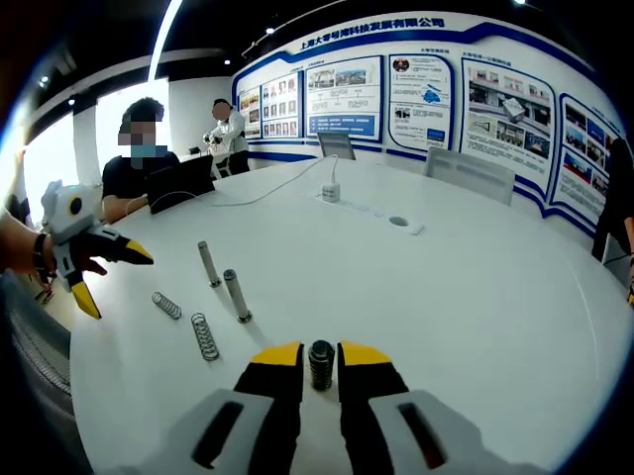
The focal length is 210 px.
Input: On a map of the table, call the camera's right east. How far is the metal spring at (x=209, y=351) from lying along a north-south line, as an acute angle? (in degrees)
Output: 36
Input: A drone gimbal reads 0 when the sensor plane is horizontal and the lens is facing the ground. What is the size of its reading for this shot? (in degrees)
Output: 60
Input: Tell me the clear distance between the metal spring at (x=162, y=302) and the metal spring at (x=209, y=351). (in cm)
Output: 1.5
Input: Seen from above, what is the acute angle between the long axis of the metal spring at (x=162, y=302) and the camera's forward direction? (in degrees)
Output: 68
